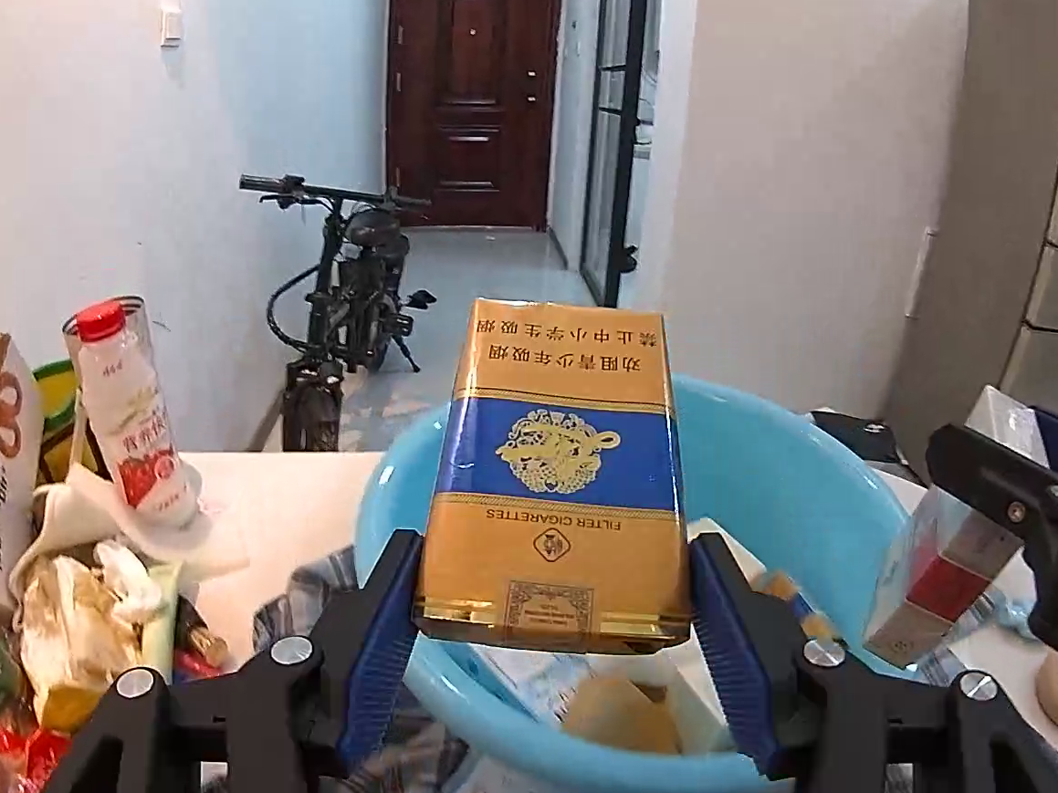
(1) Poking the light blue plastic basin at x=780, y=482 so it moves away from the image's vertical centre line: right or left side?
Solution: left
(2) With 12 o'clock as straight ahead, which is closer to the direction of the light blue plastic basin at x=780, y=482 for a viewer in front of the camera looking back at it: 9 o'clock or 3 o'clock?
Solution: 9 o'clock
